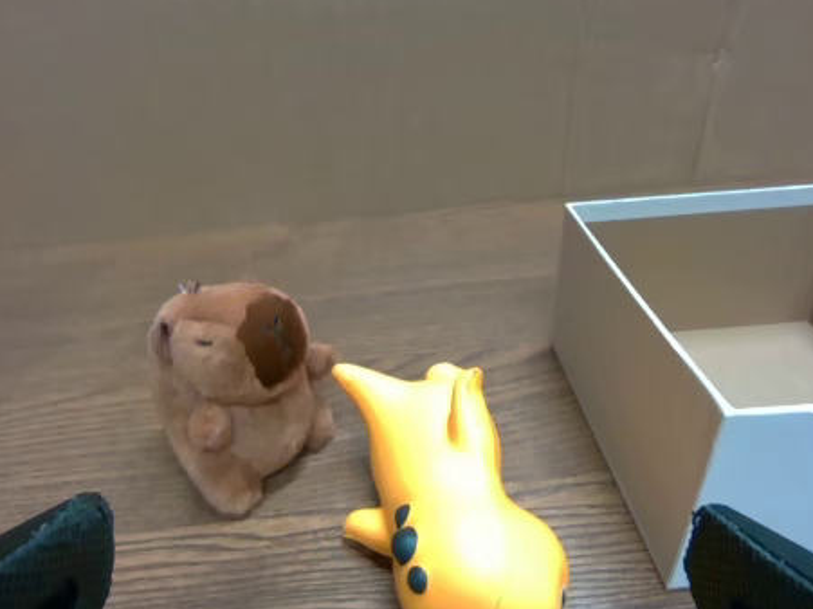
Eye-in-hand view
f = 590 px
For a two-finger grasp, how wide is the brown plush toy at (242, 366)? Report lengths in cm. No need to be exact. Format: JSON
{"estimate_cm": 8}
